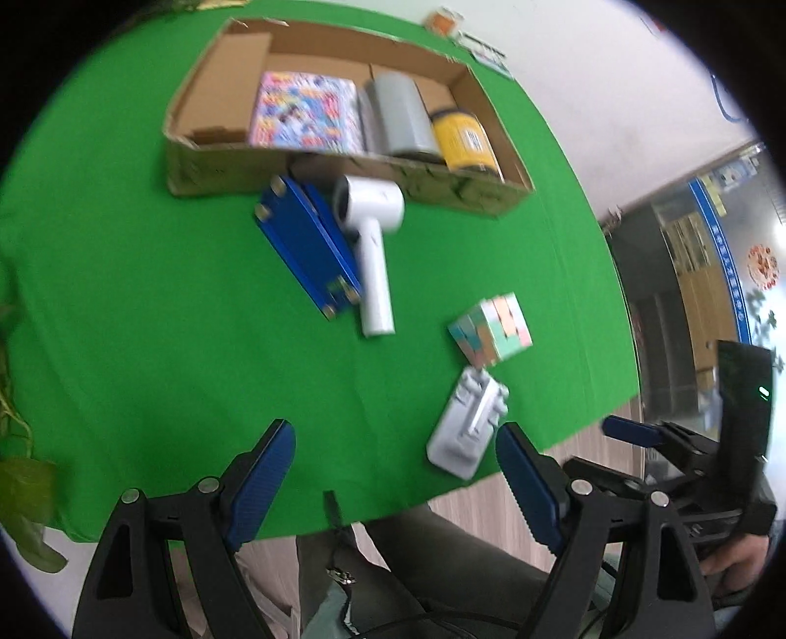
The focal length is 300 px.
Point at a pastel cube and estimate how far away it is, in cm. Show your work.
Pixel: (491, 337)
Edge pixels: (477, 303), (503, 361)
Apparent size = √((503 - 477)² + (361 - 303)²) = 64 px
Real size ≈ 6.1 cm
Distance from the camera = focal length × real size / apparent size = 300 × 6.1 / 64 = 28.6 cm
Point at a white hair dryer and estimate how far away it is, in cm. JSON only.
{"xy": [371, 246], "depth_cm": 25.9}
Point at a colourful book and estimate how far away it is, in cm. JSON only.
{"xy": [305, 111], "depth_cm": 25.9}
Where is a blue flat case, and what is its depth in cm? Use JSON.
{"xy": [307, 246], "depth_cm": 24.4}
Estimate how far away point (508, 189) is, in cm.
32.3
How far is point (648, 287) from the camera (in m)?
1.644
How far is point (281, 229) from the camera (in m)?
0.249
